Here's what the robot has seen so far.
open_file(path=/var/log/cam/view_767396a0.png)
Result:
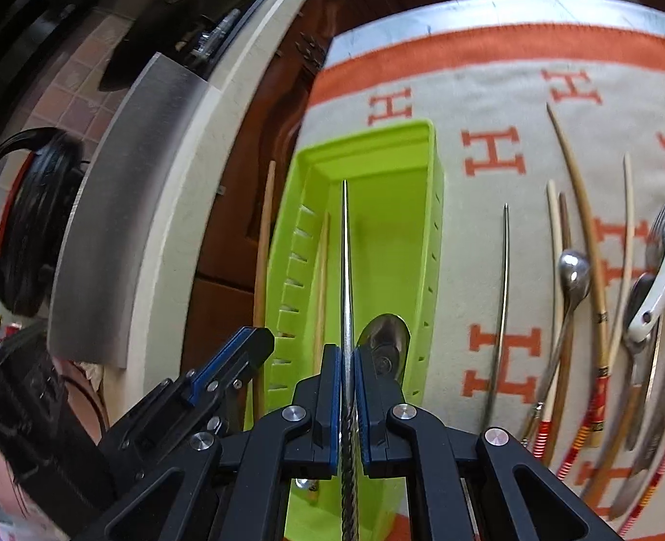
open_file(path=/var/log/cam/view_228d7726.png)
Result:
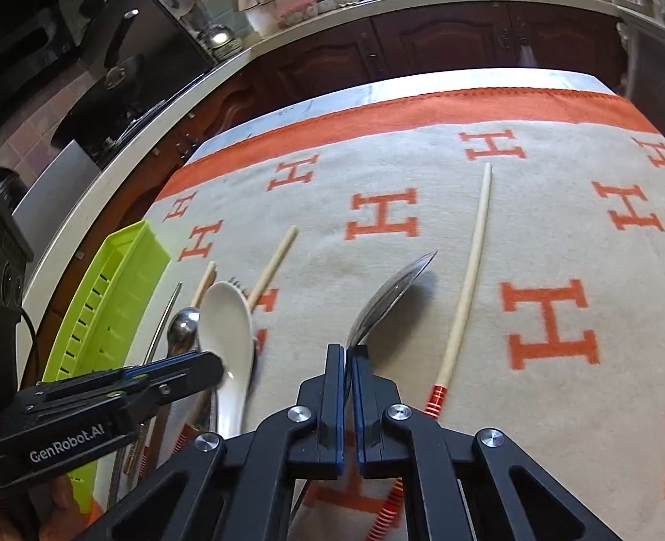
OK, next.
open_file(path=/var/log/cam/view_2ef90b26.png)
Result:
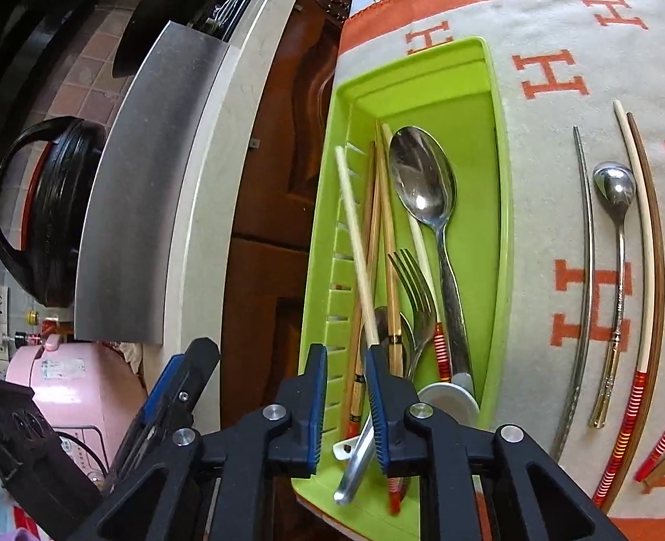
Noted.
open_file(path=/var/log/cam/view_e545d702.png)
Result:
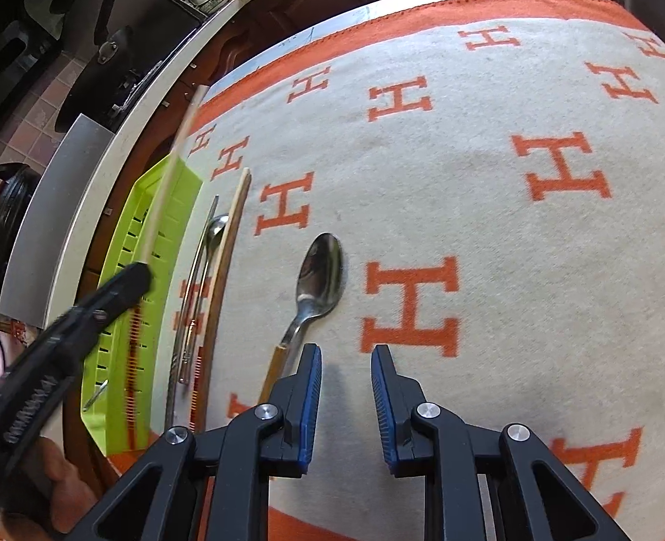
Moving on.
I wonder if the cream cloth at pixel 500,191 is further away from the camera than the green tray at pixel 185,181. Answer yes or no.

no

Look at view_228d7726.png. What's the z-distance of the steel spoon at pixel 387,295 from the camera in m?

The picture puts the steel spoon at pixel 387,295 at a depth of 0.125 metres.

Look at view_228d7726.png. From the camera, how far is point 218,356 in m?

Measured from the camera, point 218,356 is 0.151 metres away.

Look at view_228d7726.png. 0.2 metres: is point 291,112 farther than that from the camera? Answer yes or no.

yes

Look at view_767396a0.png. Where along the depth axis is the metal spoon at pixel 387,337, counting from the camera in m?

The picture puts the metal spoon at pixel 387,337 at a depth of 0.170 metres.

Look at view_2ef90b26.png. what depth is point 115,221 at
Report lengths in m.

The distance from the camera to point 115,221 is 0.210 metres.

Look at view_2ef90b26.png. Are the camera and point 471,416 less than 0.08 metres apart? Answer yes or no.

no

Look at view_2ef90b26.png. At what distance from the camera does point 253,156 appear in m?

The picture puts point 253,156 at a depth of 0.273 metres.

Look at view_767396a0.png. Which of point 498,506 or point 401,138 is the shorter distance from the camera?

Between point 498,506 and point 401,138, the lens is nearest to point 498,506.

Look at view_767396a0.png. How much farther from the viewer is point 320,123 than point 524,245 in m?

Point 320,123 is more remote from the camera than point 524,245 by 0.143 metres.

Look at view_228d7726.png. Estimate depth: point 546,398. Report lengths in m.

Looking through the camera, point 546,398 is about 0.092 metres away.

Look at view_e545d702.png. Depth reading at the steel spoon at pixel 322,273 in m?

Relative to the camera, the steel spoon at pixel 322,273 sits at a depth of 0.156 metres.

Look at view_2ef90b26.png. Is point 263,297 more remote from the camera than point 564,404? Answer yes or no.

yes

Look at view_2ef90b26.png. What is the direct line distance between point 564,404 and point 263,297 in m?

The direct distance between point 564,404 and point 263,297 works out to 0.265 metres.

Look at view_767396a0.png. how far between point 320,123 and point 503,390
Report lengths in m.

The actual distance between point 320,123 and point 503,390 is close to 0.313 metres.

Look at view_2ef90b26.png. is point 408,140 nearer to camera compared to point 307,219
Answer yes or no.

yes

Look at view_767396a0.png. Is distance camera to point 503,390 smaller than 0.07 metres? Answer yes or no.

no

